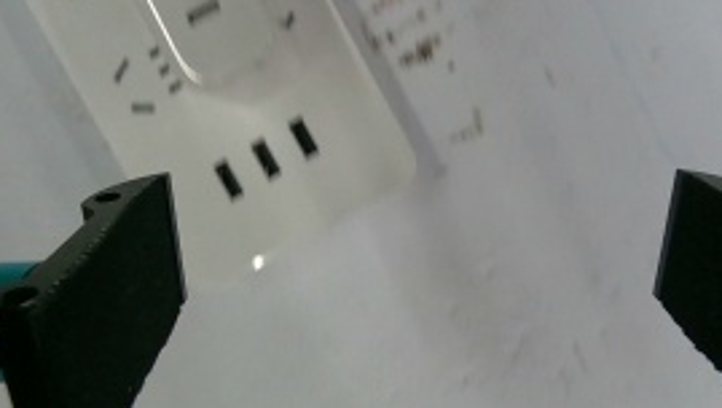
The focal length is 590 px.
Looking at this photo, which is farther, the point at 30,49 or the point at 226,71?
the point at 30,49

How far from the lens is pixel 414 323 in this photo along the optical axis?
0.221 meters

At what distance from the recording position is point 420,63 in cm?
21.1

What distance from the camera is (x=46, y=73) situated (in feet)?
0.706

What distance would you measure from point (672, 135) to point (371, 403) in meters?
0.150

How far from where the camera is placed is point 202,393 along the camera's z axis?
0.225 m

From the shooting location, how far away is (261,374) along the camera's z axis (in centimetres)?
22.4

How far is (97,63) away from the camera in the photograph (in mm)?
186

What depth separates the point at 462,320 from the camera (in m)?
0.220

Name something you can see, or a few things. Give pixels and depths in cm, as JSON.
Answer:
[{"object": "strip", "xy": [197, 55], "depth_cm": 18.5}]

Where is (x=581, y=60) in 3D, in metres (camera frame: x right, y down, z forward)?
(0.079, -0.052, 0.209)

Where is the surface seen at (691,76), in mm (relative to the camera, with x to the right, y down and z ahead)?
(119, -46, 209)

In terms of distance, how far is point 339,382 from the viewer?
0.733 feet

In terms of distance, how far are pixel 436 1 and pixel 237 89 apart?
0.079m

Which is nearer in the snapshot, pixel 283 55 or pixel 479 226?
pixel 283 55

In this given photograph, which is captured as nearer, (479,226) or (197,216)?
(197,216)

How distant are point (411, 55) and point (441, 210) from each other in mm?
58

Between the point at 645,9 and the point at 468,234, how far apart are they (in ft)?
0.336
